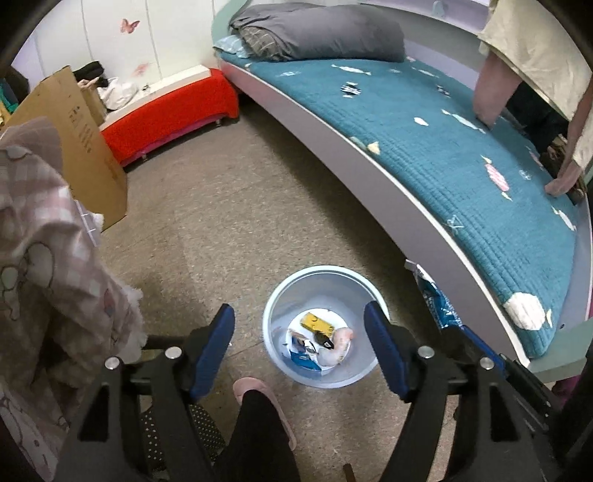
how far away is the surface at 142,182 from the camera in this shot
39.1 inches
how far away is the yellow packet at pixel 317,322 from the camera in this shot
24.6 inches
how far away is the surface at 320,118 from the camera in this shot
20.4 inches
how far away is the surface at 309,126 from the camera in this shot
22.9 inches
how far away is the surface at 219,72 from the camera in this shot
38.1 inches
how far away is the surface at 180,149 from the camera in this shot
43.8 inches
